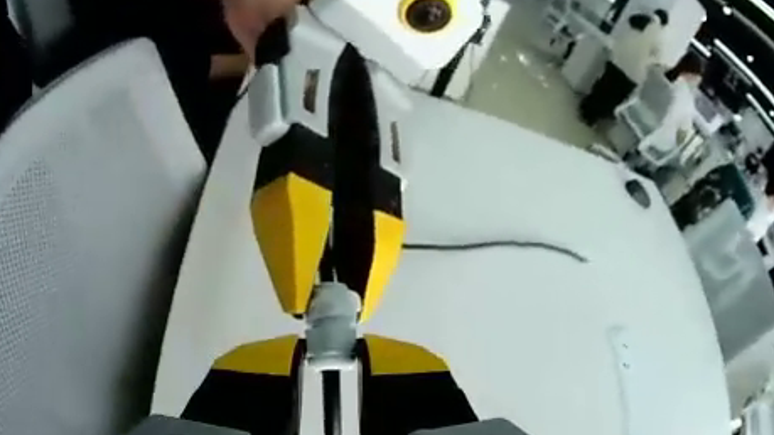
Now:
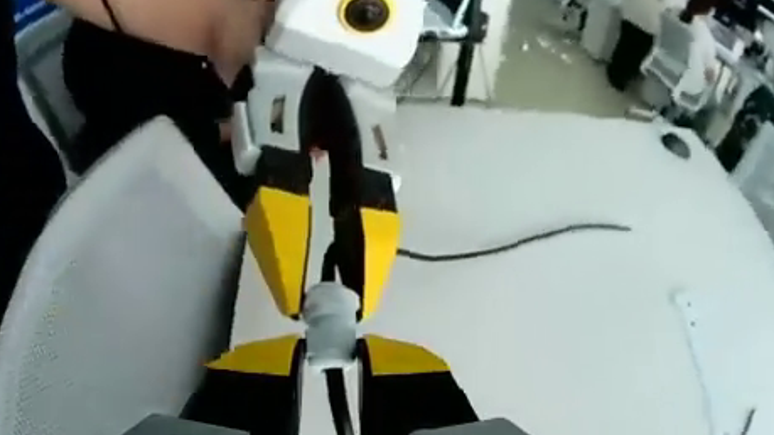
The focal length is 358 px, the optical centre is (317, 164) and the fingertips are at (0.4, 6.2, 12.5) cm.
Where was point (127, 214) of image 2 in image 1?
[88, 139]
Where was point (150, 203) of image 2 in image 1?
[116, 131]
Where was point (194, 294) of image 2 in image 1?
[143, 238]
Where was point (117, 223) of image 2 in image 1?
[75, 147]
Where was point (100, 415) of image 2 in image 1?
[30, 363]
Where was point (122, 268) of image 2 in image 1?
[72, 199]
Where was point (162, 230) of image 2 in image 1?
[123, 163]
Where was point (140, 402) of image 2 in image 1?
[73, 351]
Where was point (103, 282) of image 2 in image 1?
[51, 212]
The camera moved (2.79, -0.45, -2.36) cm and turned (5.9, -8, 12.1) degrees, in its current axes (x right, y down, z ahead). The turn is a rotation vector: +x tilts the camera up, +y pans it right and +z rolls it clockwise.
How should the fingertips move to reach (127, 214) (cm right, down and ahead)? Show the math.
Same point in image 1: (88, 139)
Lens distortion: too large to triangulate
Depth ≈ 29.2 cm
Right of the camera ≈ -17.4 cm
Down from the camera ≈ 4.6 cm
Offset = (right, down, depth) - fingertips = (-17.4, 4.6, 29.2) - (0.4, 6.2, 12.5) = (-17.8, -1.6, 16.7) cm
Is that point where the fingertips would close? no
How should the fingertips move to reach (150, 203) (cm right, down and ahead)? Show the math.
Same point in image 1: (116, 131)
Lens distortion: too large to triangulate
Depth ≈ 32.2 cm
Right of the camera ≈ -16.3 cm
Down from the camera ≈ 3.8 cm
Offset = (right, down, depth) - fingertips = (-16.3, 3.8, 32.2) - (0.4, 6.2, 12.5) = (-16.7, -2.4, 19.7) cm
Is that point where the fingertips would close? no
